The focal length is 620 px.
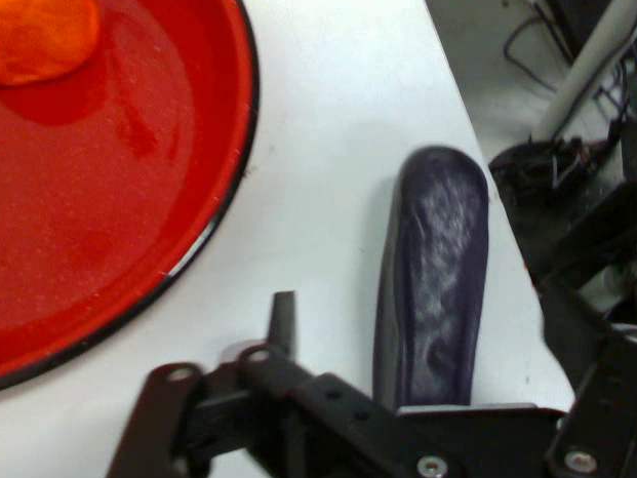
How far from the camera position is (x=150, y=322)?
258 millimetres

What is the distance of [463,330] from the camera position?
239mm

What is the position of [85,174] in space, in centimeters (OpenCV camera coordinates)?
(-10.4, -2.9, 27.8)

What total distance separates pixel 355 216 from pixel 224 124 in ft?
0.237

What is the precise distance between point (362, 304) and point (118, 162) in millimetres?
127

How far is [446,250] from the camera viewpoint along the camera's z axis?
248mm

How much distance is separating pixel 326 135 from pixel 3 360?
0.167 m

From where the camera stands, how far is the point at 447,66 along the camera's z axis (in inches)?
12.48

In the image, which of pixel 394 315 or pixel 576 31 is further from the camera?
pixel 576 31

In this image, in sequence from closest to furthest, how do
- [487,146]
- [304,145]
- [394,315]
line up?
[394,315] < [304,145] < [487,146]

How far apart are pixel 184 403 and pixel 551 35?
3.388ft

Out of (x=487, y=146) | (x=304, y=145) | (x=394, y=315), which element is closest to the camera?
(x=394, y=315)

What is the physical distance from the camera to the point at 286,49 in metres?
0.316

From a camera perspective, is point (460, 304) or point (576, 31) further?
point (576, 31)

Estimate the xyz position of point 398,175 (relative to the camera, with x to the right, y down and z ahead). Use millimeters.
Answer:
(36, -28, 277)

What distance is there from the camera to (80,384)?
247 millimetres

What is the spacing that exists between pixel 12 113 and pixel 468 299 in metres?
0.220

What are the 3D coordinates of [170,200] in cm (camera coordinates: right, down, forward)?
(-6.5, -1.7, 27.5)

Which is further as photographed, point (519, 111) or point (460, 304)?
point (519, 111)

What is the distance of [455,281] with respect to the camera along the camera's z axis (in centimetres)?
24.4

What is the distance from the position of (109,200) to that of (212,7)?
10.2 cm

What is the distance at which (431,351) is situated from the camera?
23.4 centimetres

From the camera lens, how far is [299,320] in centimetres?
26.3
